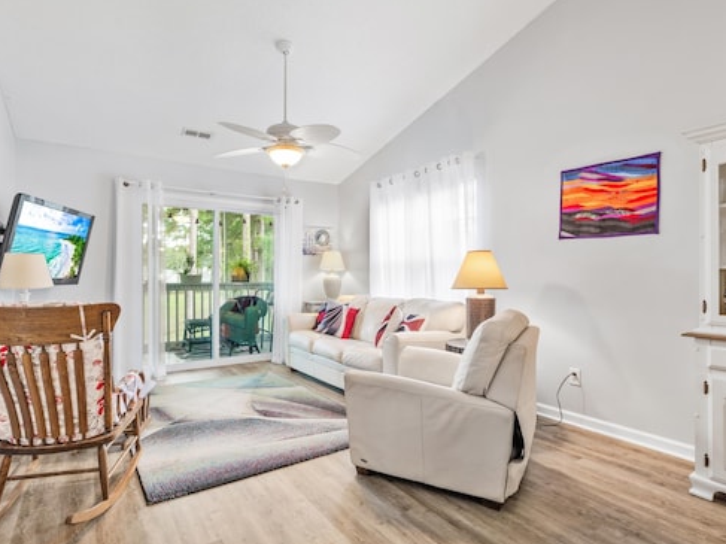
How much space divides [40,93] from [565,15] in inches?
165

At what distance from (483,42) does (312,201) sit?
2.95m

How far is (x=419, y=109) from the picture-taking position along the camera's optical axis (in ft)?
15.0

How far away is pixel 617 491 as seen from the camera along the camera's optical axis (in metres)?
2.30

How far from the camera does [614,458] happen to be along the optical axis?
2713mm

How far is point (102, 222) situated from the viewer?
4432 mm

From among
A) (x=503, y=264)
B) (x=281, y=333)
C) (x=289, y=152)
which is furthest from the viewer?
(x=281, y=333)

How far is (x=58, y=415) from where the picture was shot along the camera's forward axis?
6.36 feet

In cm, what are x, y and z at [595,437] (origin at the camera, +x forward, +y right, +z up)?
(306, 162, -116)

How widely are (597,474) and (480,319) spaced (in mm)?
1195

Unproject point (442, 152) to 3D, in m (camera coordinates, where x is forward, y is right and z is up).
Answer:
(4.42, 0.79, 1.21)

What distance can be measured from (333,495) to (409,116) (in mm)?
3796

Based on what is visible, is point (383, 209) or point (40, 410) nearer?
point (40, 410)

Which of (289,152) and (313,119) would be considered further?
(313,119)

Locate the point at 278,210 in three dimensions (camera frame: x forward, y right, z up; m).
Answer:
(5.49, -1.09, 0.77)

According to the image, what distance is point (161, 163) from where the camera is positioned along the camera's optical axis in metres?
4.80

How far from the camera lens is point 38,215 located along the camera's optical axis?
3250 millimetres

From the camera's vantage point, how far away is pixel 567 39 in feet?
10.9

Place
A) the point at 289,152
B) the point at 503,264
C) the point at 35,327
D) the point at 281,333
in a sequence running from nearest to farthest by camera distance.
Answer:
1. the point at 35,327
2. the point at 289,152
3. the point at 503,264
4. the point at 281,333

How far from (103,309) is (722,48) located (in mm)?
3662

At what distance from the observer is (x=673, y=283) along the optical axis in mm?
2786

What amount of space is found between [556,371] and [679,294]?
1025 mm

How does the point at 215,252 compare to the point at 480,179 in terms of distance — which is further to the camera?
the point at 215,252
